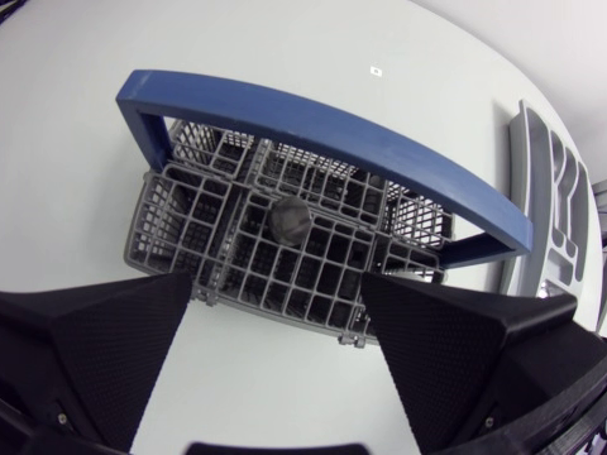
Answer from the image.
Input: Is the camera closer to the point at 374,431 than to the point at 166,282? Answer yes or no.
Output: no
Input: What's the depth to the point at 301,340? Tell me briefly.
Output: 288mm.
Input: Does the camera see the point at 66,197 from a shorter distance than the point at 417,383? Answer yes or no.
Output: no
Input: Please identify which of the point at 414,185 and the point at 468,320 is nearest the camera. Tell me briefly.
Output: Looks like the point at 468,320.
